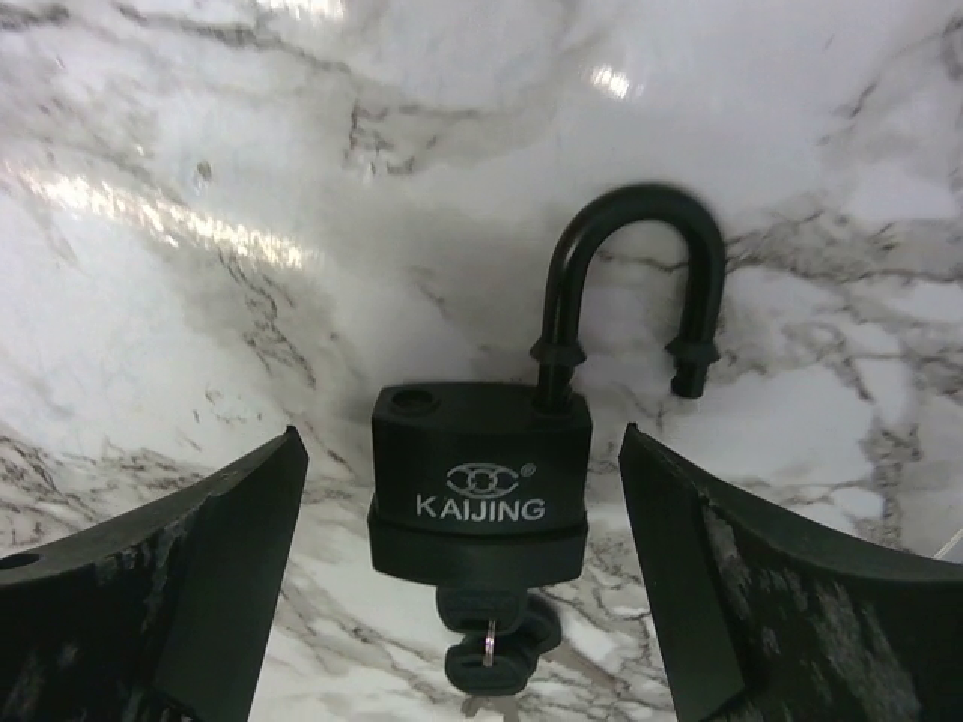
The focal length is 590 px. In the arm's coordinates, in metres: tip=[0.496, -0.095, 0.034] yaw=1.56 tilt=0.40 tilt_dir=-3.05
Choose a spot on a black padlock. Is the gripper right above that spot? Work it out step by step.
Black padlock: pixel (479, 459)
Spot straight below the gripper: (461, 442)
Error right in the picture ≈ 0.005 m
Error up in the picture ≈ 0.003 m
Picture right, in the arm's axes = (cos(yaw), sin(yaw)) = (cos(1.56), sin(1.56)) = (0.011, 1.000)
Picture up, in the arm's axes = (-sin(yaw), cos(yaw)) = (-1.000, 0.011)
Move = error right × picture right + error up × picture up = 0.005 × (0.011, 1.000) + 0.003 × (-1.000, 0.011) = (-0.003, 0.005) m
Target = tip + move = (0.496, -0.095) + (-0.003, 0.005) = (0.493, -0.090) m
Distance to move = √((-0.003)² + 0.005²) = 0.006 m
Lined up (within 0.02 m)? 0.006 < 0.02, so yes
